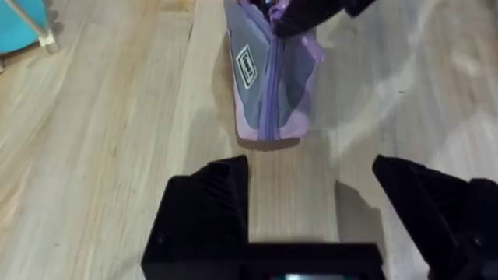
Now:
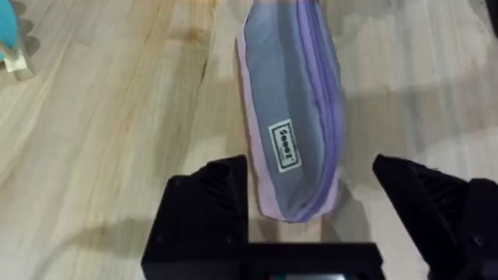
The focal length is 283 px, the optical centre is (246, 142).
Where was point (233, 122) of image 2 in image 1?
[215, 70]
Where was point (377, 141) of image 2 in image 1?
[343, 75]
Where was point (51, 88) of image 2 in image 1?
[73, 57]
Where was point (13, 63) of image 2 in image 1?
[45, 40]
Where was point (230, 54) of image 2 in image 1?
[212, 17]
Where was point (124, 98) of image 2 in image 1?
[128, 59]
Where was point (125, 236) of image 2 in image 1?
[131, 158]
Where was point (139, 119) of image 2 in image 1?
[140, 73]
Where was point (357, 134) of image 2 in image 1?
[325, 71]
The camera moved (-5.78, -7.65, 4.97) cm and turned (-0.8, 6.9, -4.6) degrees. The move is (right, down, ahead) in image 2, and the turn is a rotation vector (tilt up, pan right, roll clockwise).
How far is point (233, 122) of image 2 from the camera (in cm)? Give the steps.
Match in image 1: (215, 70)
Lens distortion: small
Without the rotation = (215, 70) rotated by (0.8, -6.9, 4.6) degrees = (186, 61)
Disparity in y = 61 - 122 = -61 px
Pixels from centre = 61 - 142 = -81 px
Depth = (focal length * move down - pixels from centre * move ahead) / disparity = (283 * (-7.65) - (-81) * 4.97) / (-61) = (-2164.95 - (-402.57)) / (-61) = -1762.38 / (-61) = 28.9 cm
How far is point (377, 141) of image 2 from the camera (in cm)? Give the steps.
Match in image 1: (343, 75)
Lens distortion: small
Without the rotation = (343, 75) rotated by (0.8, -6.9, 4.6) degrees = (312, 80)
Disparity in x = 312 - 377 = -65 px
Pixels from centre = 312 - 246 = 66 px
Depth = (focal length * move right - pixels from centre * move ahead) / disparity = (283 * (-5.78) - 66 * 4.97) / (-65) = (-1635.74 - 328.02) / (-65) = -1963.76 / (-65) = 30.2 cm
